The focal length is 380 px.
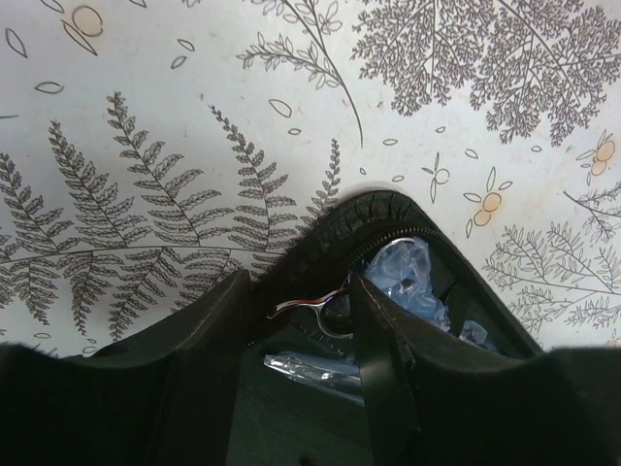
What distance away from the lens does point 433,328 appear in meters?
0.091

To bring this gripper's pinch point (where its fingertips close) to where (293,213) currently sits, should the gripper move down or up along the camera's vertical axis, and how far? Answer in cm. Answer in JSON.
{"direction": "up", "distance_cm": 2.7}

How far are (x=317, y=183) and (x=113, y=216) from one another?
72 millimetres

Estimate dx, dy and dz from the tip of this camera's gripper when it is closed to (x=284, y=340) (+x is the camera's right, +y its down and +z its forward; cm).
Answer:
(-0.6, 2.7, 1.5)

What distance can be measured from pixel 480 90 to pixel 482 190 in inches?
1.67

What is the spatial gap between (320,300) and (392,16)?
10.6 cm

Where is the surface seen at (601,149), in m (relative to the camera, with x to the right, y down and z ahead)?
(0.136, -0.040, 0.172)

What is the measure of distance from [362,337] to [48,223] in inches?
4.24

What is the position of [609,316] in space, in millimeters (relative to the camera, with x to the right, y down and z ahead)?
(191, 50, 234)

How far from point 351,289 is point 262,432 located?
3.83 inches

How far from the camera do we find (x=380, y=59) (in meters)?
0.128

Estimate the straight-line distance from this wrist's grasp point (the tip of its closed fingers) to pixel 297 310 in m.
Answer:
0.015

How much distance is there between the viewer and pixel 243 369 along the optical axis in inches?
6.56

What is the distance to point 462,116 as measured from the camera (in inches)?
5.74

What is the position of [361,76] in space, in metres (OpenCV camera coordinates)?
(0.020, -0.054, 0.129)

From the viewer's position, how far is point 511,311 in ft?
0.673

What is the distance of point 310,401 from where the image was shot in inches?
7.39

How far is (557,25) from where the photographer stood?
0.460 feet

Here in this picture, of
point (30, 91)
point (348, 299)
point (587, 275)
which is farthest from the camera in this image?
point (587, 275)

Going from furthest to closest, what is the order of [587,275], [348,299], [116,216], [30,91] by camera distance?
[587,275] > [348,299] > [116,216] > [30,91]

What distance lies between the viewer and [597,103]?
16.0cm

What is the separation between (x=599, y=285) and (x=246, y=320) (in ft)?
0.672

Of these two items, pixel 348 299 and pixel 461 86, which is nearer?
pixel 461 86

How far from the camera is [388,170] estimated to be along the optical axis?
0.483 ft

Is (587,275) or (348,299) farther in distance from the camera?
(587,275)

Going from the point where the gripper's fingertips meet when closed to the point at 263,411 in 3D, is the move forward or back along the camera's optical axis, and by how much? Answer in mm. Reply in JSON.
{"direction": "forward", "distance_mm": 33}
